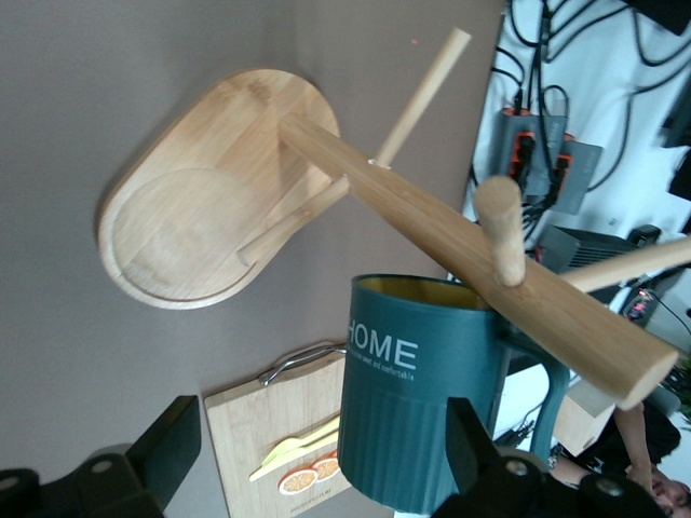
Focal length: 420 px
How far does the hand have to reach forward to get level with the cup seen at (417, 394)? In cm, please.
1.4
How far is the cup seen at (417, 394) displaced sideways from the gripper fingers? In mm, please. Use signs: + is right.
39
